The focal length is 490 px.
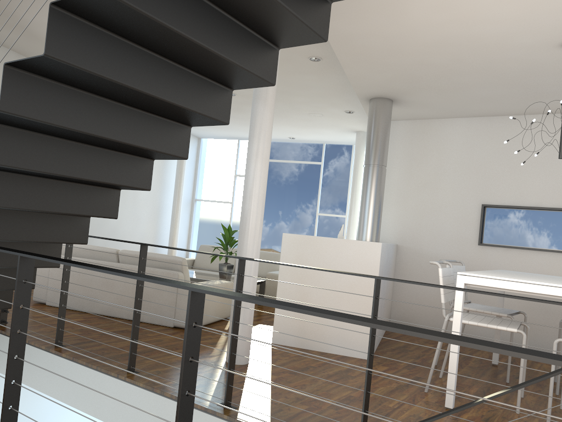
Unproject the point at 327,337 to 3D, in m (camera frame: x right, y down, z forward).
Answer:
(0.34, 0.84, 3.58)

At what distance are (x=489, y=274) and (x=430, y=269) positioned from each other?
239 cm

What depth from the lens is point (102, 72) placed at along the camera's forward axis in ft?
5.63

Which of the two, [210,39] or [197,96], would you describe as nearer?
[210,39]

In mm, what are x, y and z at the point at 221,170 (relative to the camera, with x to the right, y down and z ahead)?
(-1072, -955, 8758)

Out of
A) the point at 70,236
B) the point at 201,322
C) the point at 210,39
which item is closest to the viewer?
the point at 201,322

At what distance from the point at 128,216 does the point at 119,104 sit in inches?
206

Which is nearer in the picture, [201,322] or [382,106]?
[201,322]

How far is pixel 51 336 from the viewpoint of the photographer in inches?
129

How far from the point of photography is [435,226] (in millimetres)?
5060

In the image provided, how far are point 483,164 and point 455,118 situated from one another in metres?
0.57

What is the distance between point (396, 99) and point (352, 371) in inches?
104

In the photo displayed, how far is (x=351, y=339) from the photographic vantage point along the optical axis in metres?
3.53

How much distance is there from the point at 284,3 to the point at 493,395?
4.98 ft

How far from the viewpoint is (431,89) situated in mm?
4202

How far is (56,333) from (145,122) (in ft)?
5.33

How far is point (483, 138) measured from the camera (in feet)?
15.9

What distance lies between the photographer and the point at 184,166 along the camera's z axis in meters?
7.86

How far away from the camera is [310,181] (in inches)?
325

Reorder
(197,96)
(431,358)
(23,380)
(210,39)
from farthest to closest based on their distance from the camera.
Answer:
(431,358) → (23,380) → (197,96) → (210,39)

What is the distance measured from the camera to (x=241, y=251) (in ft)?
10.0

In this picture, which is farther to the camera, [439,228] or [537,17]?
[439,228]

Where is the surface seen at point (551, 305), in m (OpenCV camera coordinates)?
(2.47, 0.74, 4.43)
